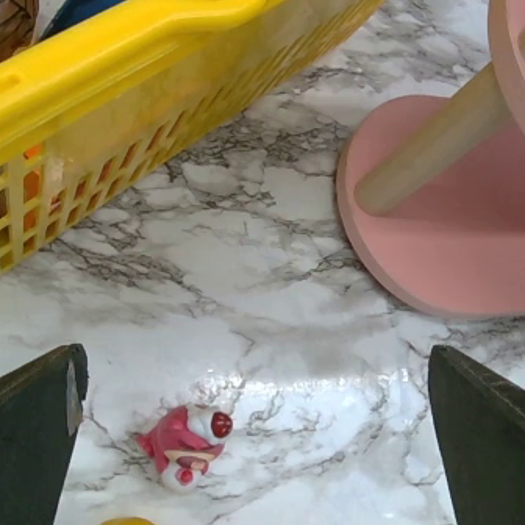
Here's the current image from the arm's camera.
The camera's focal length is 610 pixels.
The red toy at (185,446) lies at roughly 31.9 centimeters from the camera.
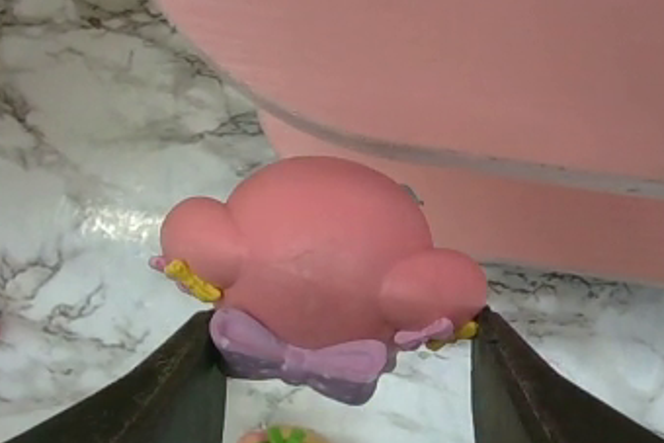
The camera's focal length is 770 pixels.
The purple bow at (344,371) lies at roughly 13.0 centimeters from the camera.
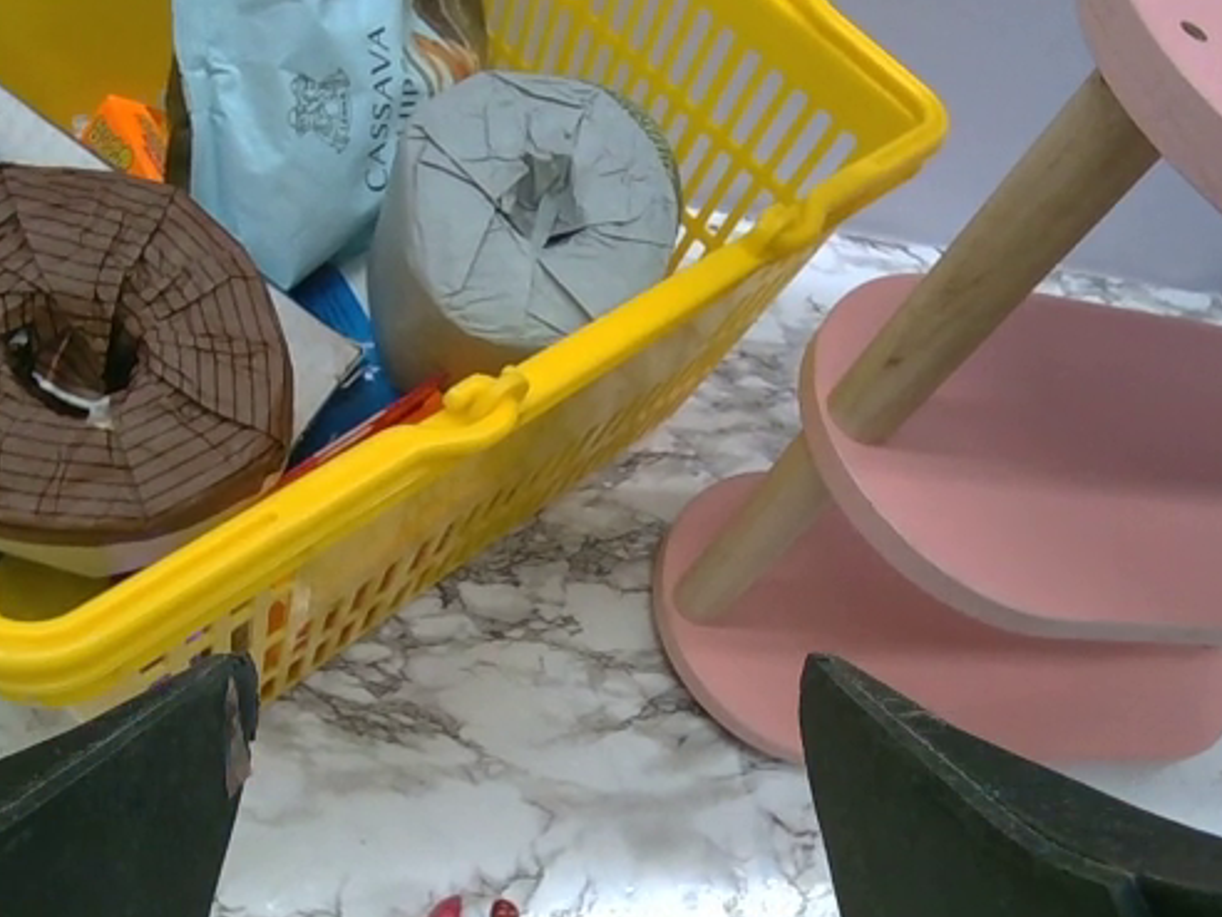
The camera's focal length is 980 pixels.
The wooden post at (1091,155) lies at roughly 27.0 centimeters from the camera.
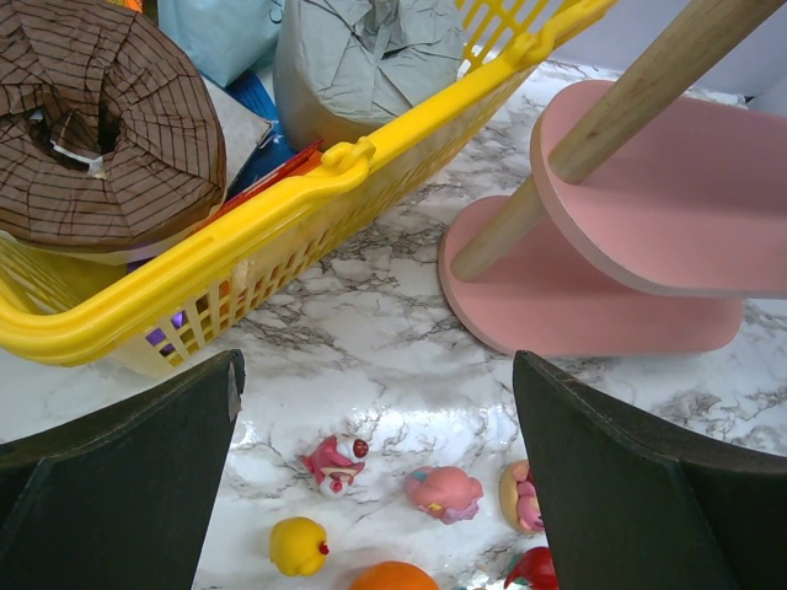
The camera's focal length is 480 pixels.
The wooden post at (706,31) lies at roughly 21.9 centimeters from the camera.
